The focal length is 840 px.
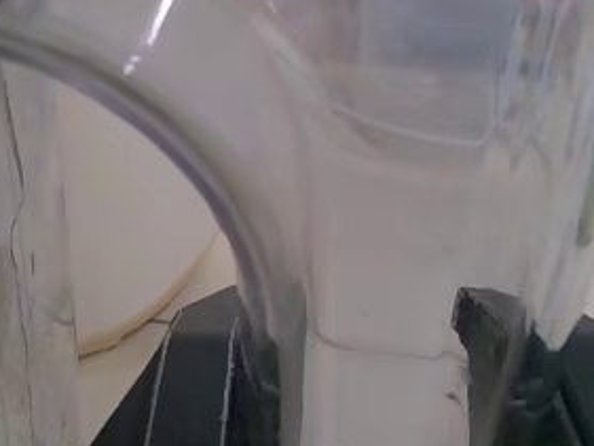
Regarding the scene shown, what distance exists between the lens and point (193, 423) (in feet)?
0.215

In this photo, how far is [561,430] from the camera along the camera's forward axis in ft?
0.226

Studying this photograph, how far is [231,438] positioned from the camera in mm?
66

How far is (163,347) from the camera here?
0.238 ft

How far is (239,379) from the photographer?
0.238 feet
